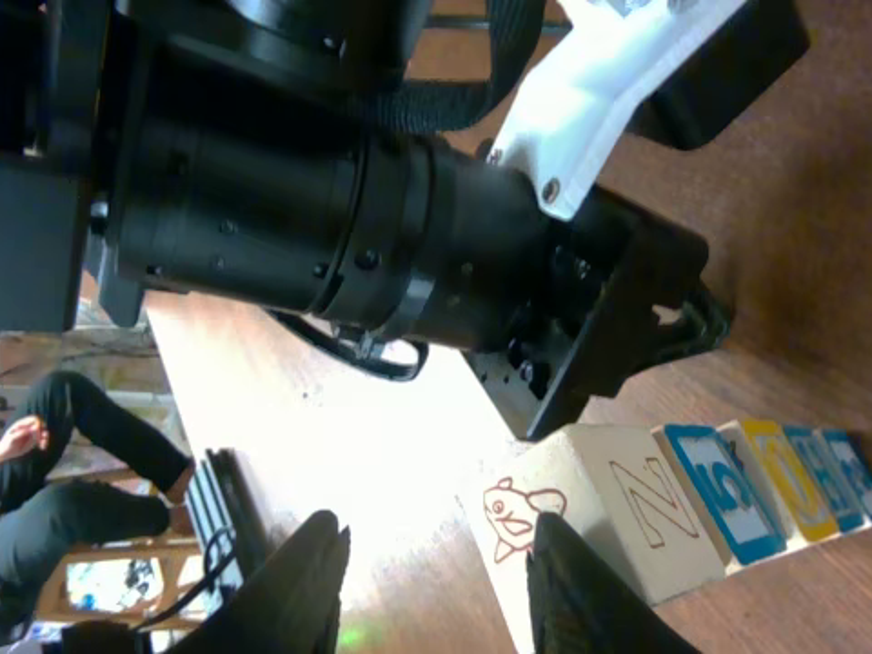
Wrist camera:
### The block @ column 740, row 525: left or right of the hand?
right

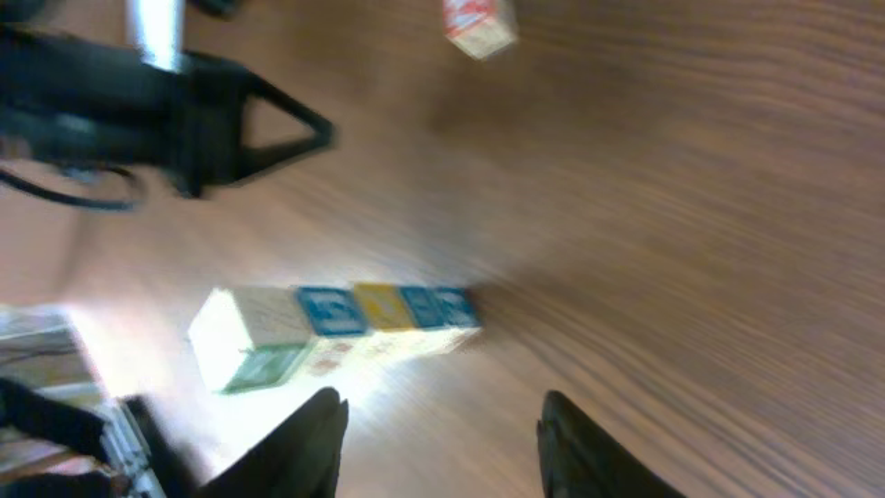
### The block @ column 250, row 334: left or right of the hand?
left

